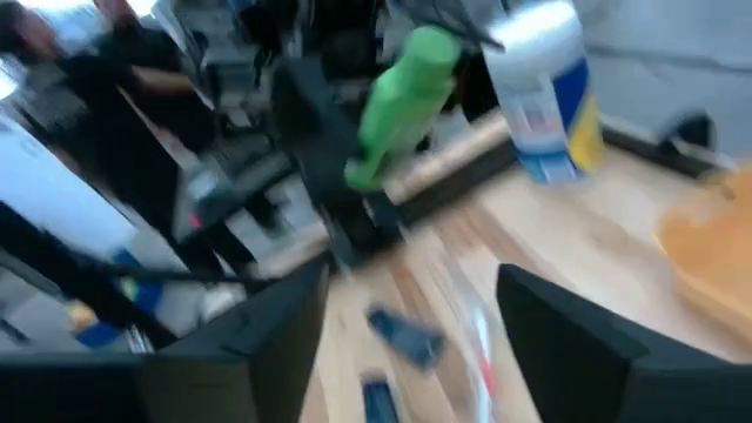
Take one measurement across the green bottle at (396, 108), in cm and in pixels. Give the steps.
Real span ~ 3.3 cm
Edge pixels: (372, 94), (429, 128)
Span in pixels = sqrt((429 - 372)**2 + (128 - 94)**2) = 66 px
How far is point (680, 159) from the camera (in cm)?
43.8
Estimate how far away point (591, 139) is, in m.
0.477
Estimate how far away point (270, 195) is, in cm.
96.3
